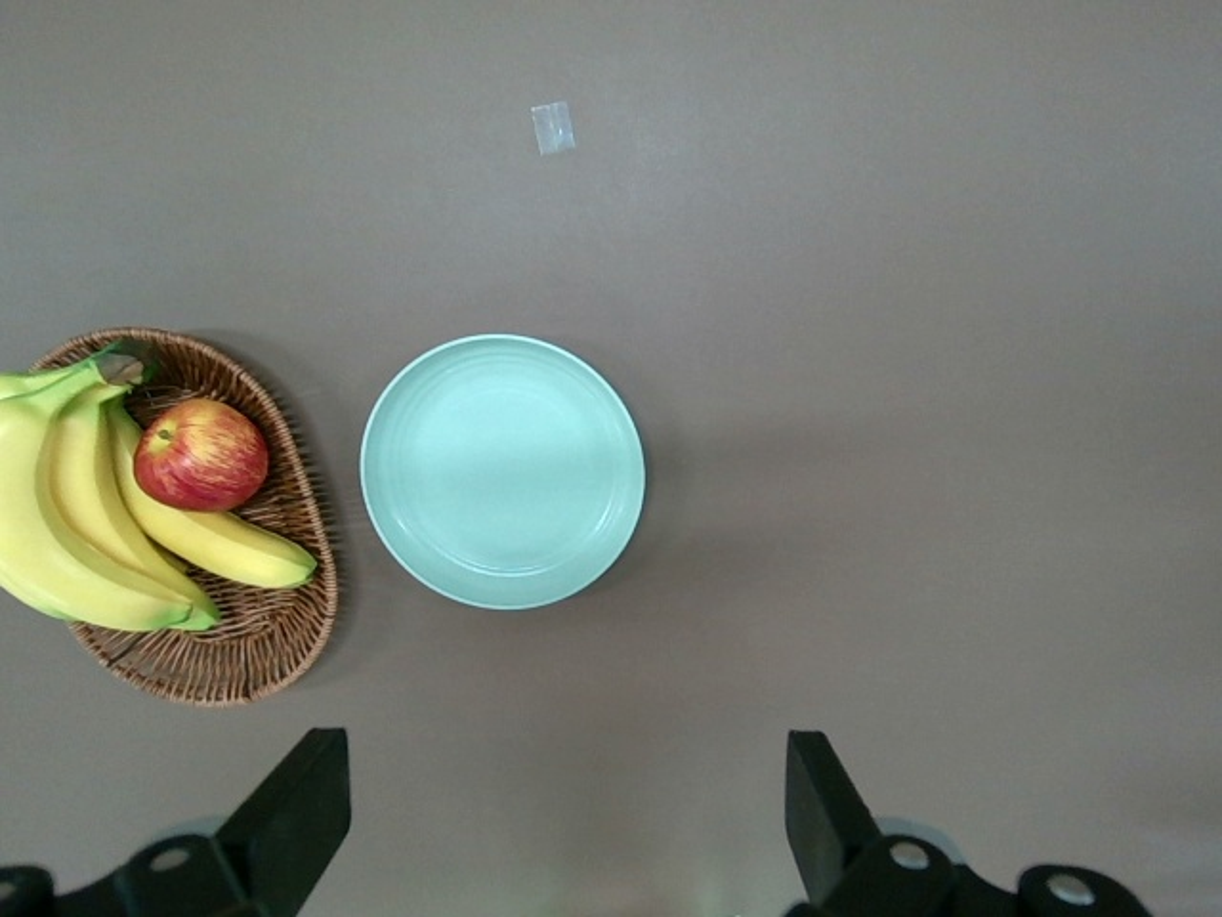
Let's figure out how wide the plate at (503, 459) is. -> ~7.8 in
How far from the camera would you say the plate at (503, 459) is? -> ~21.0 in
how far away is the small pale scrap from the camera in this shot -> ~19.1 in
